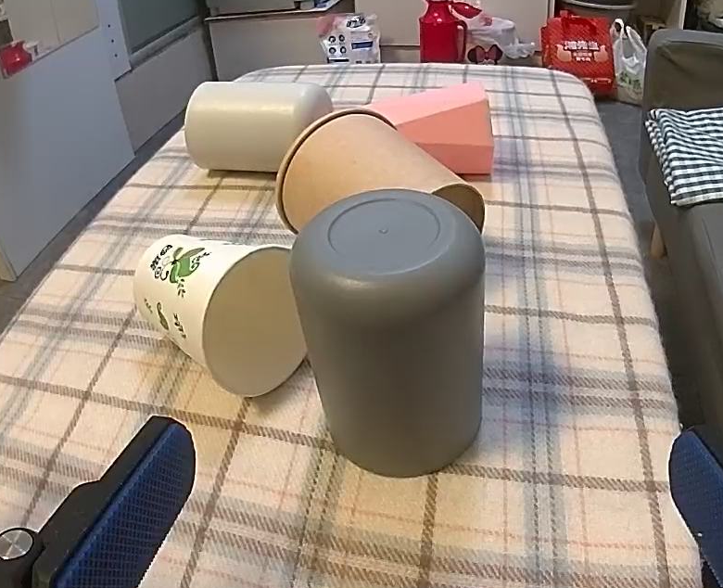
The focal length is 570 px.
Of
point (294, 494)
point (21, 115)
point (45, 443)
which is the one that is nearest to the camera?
point (294, 494)

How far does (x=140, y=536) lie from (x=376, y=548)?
0.143 meters

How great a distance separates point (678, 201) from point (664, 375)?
58.7 centimetres

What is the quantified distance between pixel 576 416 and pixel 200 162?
0.335m

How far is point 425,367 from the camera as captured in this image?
0.630ft

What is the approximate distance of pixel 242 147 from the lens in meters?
0.410

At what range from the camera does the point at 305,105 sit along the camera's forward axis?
1.285 ft

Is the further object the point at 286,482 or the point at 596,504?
the point at 286,482

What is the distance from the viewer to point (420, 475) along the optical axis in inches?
9.14

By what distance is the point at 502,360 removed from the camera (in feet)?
0.905

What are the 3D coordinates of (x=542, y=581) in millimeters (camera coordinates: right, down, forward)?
(65, 110, 189)

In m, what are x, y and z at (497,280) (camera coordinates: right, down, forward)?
(0.077, -0.007, 0.321)

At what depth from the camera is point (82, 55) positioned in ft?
4.517

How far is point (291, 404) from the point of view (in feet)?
0.885

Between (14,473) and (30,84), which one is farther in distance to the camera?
(30,84)

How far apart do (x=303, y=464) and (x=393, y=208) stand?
0.390ft

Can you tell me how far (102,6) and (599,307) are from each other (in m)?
1.682

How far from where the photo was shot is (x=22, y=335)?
324mm

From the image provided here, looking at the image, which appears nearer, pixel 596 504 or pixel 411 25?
pixel 596 504

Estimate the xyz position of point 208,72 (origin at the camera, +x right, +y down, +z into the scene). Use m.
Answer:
(-0.621, -0.850, 2.072)

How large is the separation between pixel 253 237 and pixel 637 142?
145.4 centimetres

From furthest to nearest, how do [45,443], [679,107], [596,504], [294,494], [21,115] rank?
[21,115]
[679,107]
[45,443]
[294,494]
[596,504]

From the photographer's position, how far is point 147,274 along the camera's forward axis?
27.9cm
